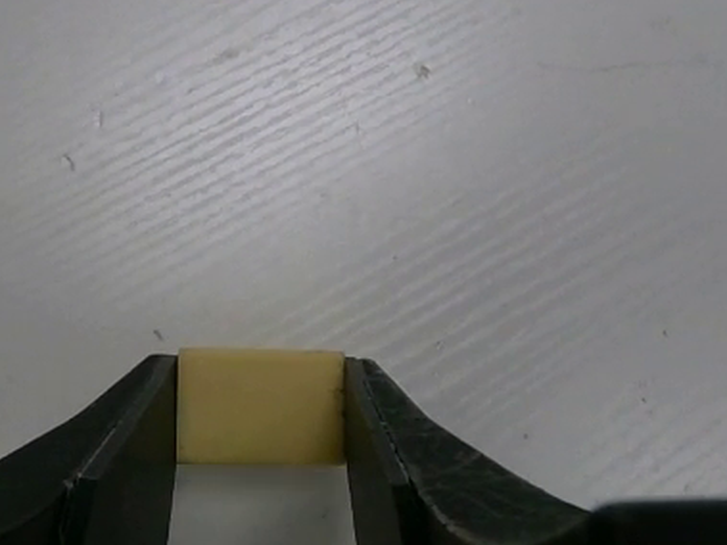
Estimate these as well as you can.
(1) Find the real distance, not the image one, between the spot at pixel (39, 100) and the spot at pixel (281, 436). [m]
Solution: 0.094 m
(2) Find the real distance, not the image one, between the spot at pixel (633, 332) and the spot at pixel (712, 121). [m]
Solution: 0.055 m
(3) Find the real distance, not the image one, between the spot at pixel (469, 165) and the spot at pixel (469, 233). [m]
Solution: 0.016 m
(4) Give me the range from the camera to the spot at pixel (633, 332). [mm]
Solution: 182 mm
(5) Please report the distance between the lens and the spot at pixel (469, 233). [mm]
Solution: 178 mm
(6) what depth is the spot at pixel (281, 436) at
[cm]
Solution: 13.9 cm
